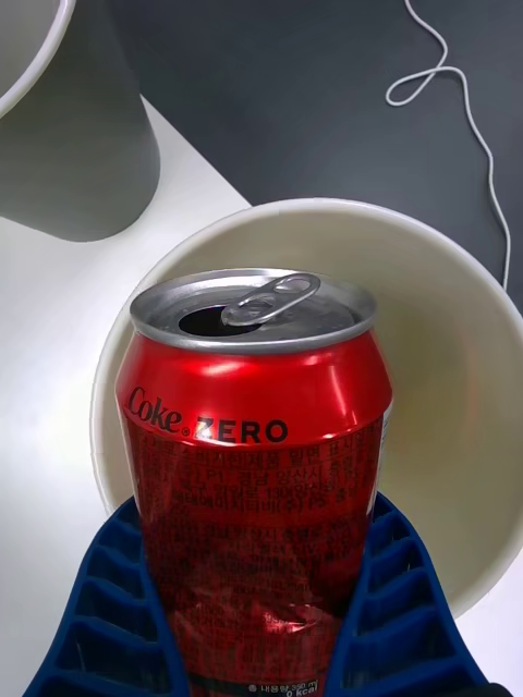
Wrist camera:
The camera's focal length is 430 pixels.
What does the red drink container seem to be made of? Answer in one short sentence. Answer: It seems to be made of metal.
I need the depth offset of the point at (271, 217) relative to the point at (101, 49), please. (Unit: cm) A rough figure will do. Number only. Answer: -5
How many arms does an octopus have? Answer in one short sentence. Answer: An octopus has eight arms.
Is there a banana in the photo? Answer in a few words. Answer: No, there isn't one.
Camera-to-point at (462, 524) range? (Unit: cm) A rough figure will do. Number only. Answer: 21
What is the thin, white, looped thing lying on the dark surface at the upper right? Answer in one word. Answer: Cable
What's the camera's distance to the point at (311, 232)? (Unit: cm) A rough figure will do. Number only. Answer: 21
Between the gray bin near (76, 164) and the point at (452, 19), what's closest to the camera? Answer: gray bin near (76, 164)
